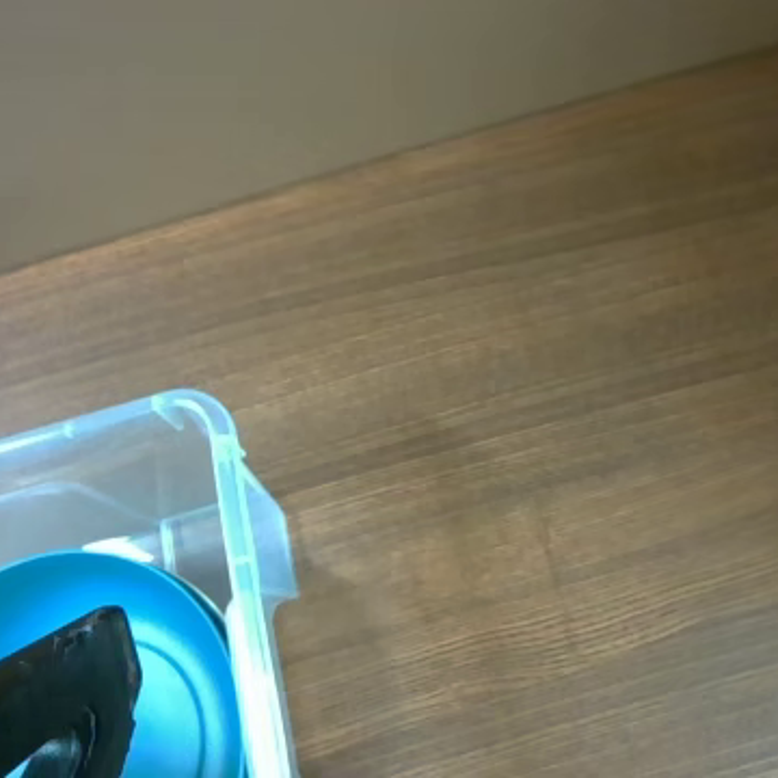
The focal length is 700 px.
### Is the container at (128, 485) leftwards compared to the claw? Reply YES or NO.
YES

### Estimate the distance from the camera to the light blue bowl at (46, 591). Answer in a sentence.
That's 14.6 inches.

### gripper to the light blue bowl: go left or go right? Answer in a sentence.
Pretty sure it's left.

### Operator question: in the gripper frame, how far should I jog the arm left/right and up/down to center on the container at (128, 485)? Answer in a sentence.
Move the gripper 7.6 inches left and 5.2 inches down.

